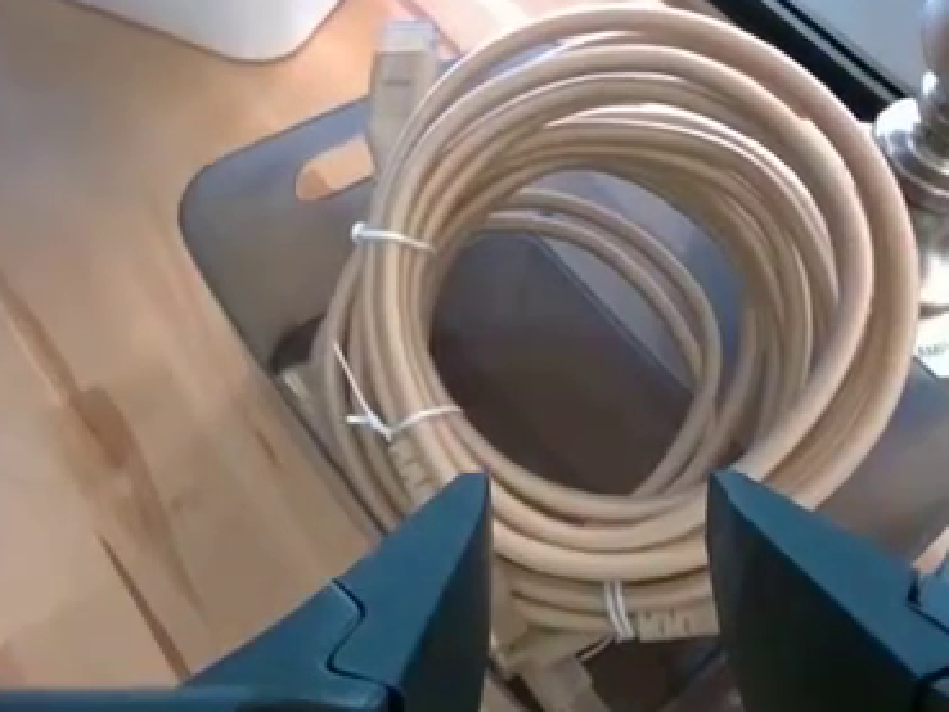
Would moving the gripper 100 mm in its pointing direction leave it still before the beige coils at x=618, y=253?

yes

